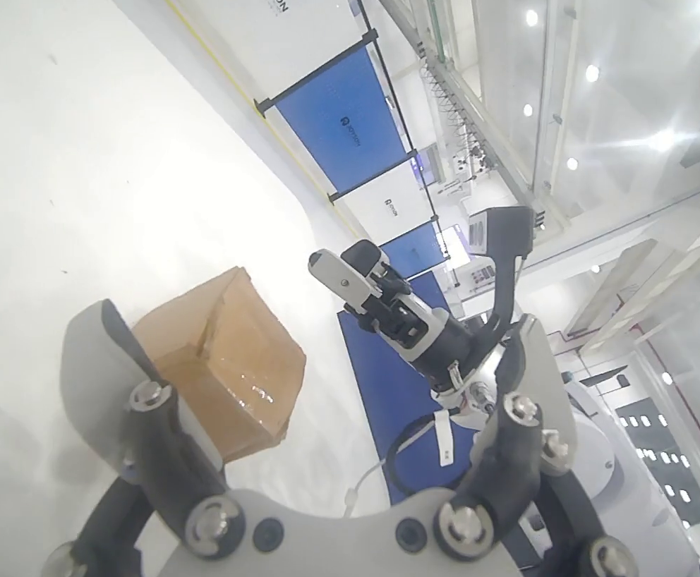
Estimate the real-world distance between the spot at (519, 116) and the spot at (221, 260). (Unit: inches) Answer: Straight line: 276.4 inches.
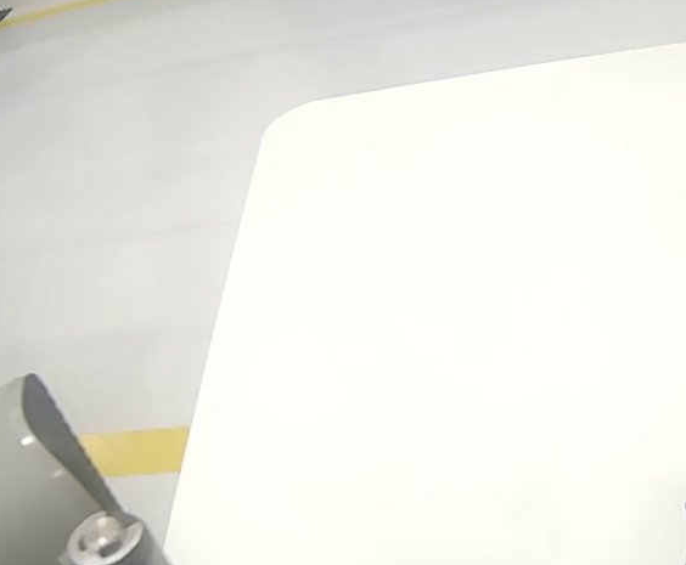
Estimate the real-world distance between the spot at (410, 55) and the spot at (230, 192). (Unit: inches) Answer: Straight line: 30.5 inches.
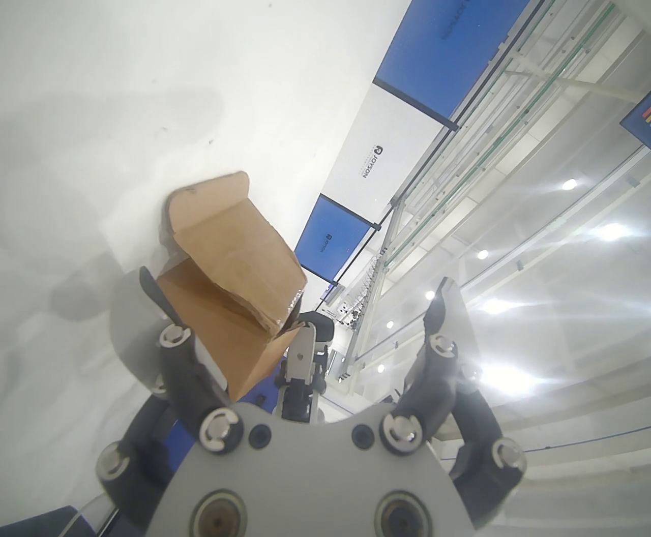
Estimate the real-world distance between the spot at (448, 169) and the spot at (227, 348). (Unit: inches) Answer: Straight line: 243.1 inches.
